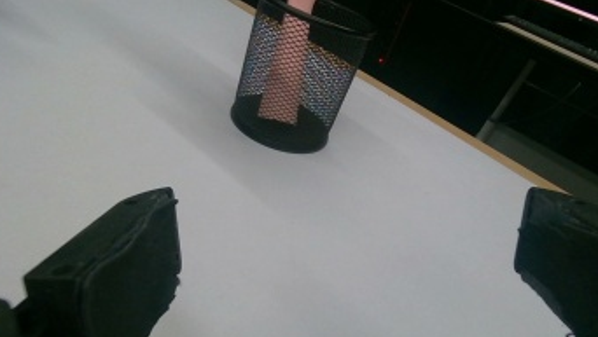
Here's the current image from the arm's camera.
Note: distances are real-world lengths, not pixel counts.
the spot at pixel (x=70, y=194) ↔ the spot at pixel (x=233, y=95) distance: 7 in
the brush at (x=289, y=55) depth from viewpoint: 10 in
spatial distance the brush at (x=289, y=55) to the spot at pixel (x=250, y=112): 2 in
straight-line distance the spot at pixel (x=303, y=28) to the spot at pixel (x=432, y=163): 8 in
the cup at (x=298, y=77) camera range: 10 in
